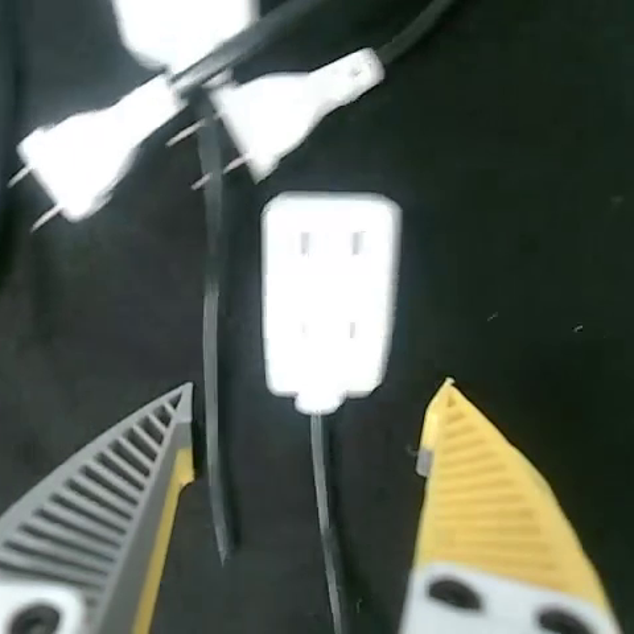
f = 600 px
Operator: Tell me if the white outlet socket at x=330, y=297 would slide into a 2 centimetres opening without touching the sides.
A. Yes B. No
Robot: B. No
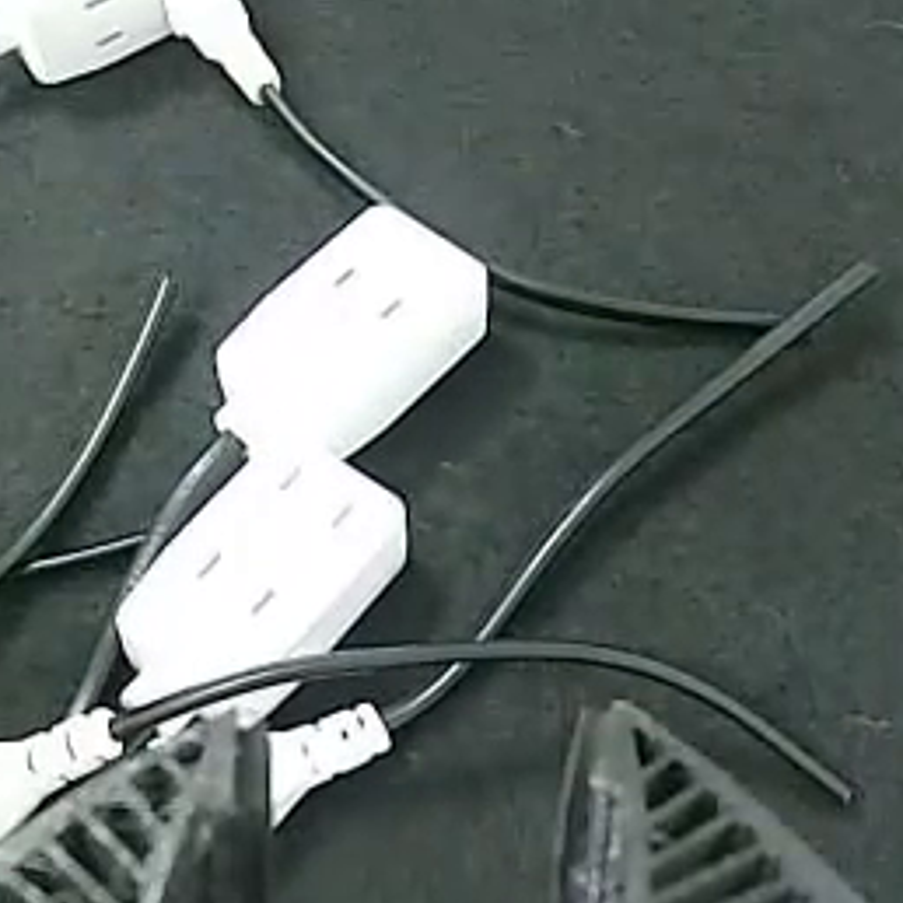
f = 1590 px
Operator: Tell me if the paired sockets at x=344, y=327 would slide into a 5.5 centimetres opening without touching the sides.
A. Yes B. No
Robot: A. Yes
